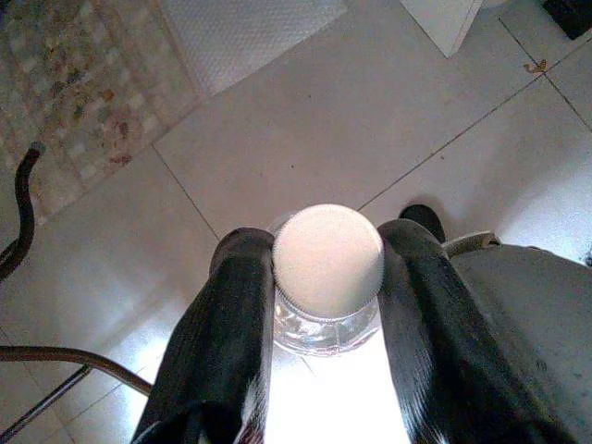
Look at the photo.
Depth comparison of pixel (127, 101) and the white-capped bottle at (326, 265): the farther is pixel (127, 101).
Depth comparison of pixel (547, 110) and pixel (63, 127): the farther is pixel (63, 127).
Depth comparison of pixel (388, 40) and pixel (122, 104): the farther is pixel (122, 104).
